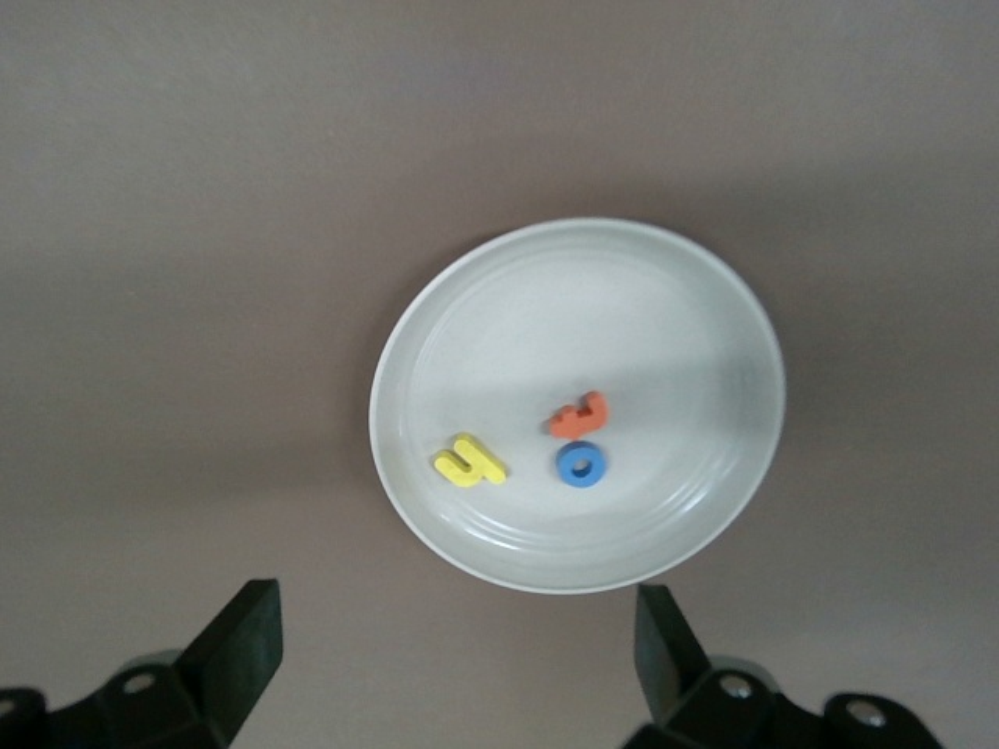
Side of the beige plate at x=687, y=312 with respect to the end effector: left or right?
Right
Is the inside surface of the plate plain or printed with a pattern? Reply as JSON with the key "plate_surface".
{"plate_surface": "plain"}
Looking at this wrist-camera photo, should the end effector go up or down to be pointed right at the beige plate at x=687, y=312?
Up
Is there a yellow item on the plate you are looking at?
Yes, there is a yellow item on the plate.
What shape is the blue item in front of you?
The blue item is a ring with a hole in the middle, like the letter O.
